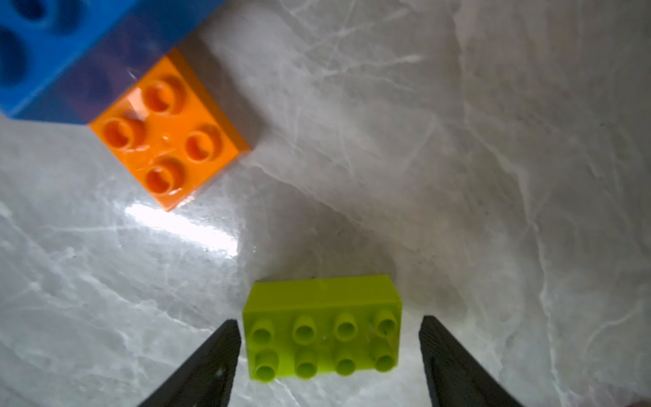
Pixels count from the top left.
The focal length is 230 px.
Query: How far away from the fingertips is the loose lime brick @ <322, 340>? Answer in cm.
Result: Close to 0.4 cm.
